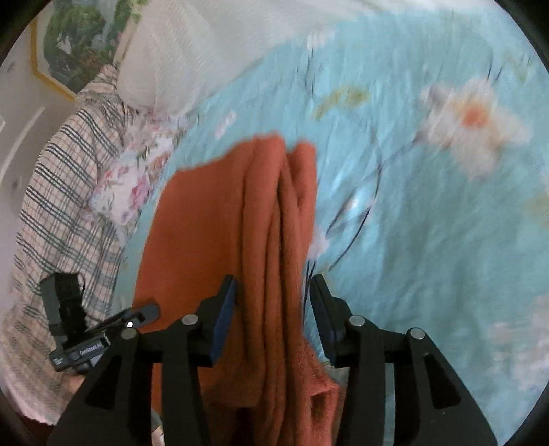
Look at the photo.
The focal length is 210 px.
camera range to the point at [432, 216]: 105 millimeters
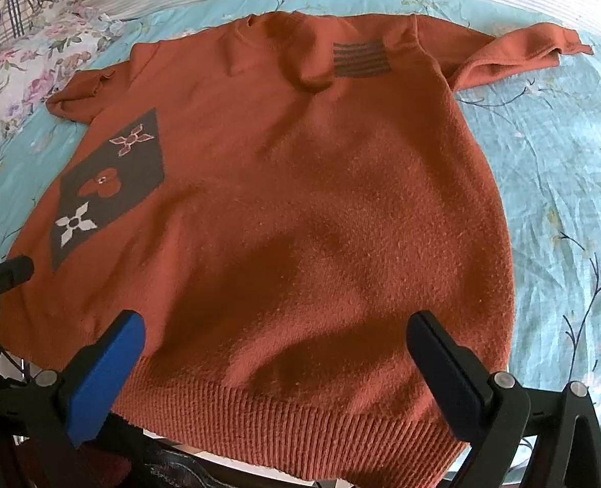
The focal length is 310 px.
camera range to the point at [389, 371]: 140 millimeters
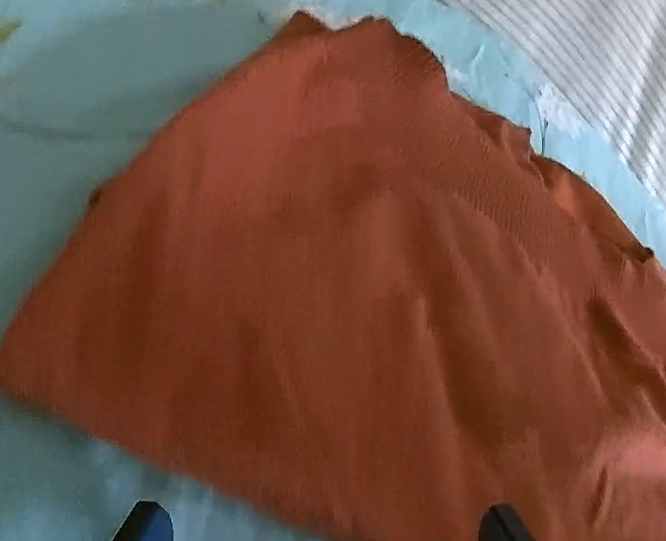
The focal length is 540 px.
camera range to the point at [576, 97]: 490 millimeters
